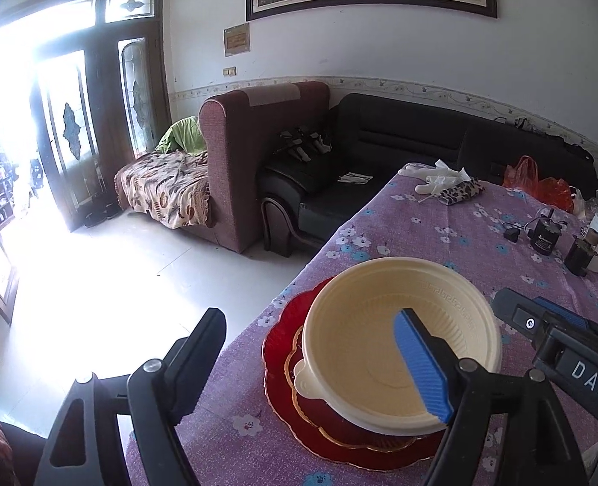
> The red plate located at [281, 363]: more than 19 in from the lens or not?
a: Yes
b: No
b
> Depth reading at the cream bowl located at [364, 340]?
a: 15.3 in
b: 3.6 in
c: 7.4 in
c
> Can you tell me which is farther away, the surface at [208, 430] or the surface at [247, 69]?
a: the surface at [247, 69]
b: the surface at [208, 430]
a
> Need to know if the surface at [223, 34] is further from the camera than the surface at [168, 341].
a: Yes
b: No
a
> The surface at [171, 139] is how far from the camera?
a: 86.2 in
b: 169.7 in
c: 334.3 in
a
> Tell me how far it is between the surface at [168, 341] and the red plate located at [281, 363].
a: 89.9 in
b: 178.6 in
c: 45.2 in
c
